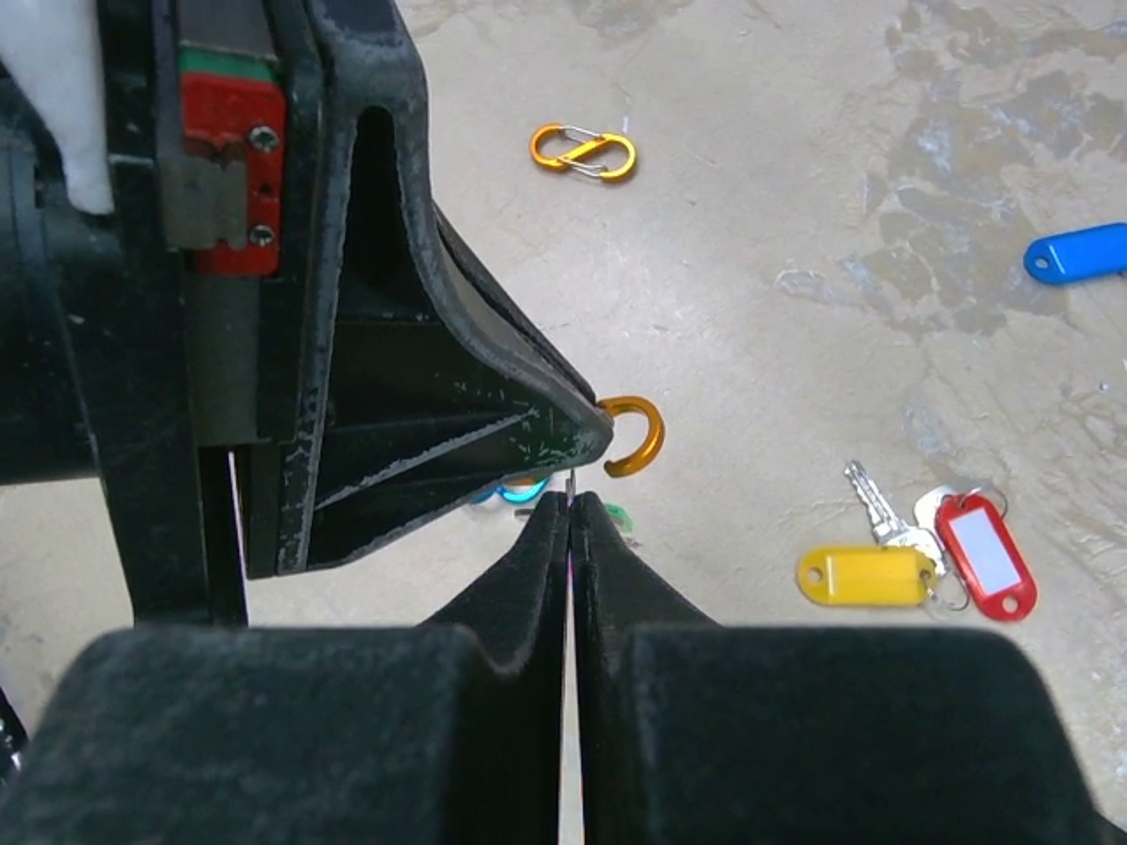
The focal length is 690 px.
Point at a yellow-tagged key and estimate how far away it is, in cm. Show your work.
Location: (870, 576)
Opposite edges: (798, 575), (934, 575)
Apparent size = 934 - 798 = 136 px
Physical size ≈ 4.9 cm
Distance = focal length × physical size / apparent size = 690 × 4.9 / 136 = 24.9 cm
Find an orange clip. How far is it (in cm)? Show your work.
Location: (592, 141)
Opposite edges: (530, 142), (634, 162)
Apparent size = √((634 - 530)² + (162 - 142)²) = 106 px
Physical size ≈ 5.1 cm
Distance = focal length × physical size / apparent size = 690 × 5.1 / 106 = 33.2 cm
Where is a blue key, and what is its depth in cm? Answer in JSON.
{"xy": [1069, 256], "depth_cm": 27.9}
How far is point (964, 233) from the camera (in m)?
0.292
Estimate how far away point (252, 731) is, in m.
0.031
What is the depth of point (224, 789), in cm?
3.0
